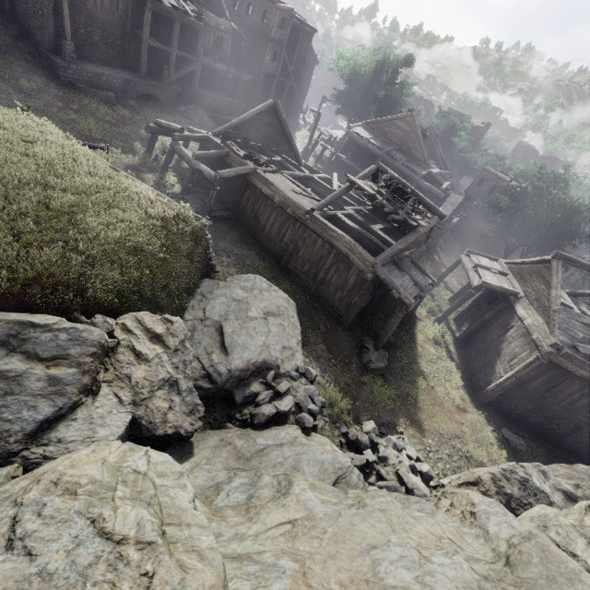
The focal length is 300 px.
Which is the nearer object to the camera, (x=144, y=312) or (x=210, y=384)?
(x=144, y=312)

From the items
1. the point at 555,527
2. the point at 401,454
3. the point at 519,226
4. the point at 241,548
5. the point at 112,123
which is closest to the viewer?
the point at 241,548

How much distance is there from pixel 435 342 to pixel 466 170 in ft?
216

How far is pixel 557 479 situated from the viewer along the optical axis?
10.6 meters

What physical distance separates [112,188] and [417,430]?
1509cm

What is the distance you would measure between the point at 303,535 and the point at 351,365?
8943mm

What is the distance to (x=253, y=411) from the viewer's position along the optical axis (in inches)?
379

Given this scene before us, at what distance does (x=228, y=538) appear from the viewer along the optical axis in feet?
17.1

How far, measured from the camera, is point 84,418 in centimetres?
656

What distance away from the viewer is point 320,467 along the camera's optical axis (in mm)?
8258

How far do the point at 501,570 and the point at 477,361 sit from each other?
13.8m

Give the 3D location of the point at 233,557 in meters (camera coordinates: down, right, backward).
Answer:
(4.38, -1.02, -4.93)

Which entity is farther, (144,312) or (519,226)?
(519,226)

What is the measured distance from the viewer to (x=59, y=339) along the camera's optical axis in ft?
21.3

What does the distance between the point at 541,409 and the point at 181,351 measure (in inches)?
721

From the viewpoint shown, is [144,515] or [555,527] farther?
[555,527]

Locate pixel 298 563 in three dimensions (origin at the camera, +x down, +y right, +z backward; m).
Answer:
(4.52, 0.05, -4.96)

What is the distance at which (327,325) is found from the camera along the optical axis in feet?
50.0

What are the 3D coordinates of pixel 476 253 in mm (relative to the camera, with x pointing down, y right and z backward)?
(-2944, 13001, -21172)

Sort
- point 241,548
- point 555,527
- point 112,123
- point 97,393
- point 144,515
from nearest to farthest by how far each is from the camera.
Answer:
point 144,515
point 241,548
point 97,393
point 555,527
point 112,123

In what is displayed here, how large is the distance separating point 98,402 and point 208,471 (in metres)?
3.08

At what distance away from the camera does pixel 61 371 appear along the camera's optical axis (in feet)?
21.0

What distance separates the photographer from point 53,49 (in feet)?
65.1
